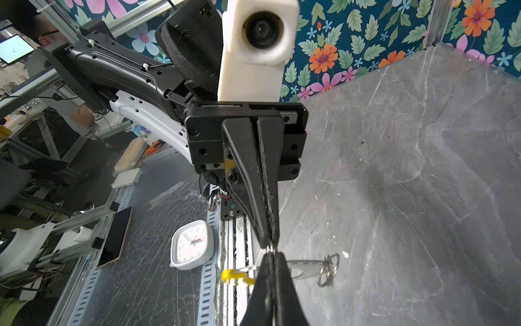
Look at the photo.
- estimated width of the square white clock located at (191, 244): 10 cm
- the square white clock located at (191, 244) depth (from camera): 43 cm
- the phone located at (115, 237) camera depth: 56 cm
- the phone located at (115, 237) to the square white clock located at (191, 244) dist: 32 cm
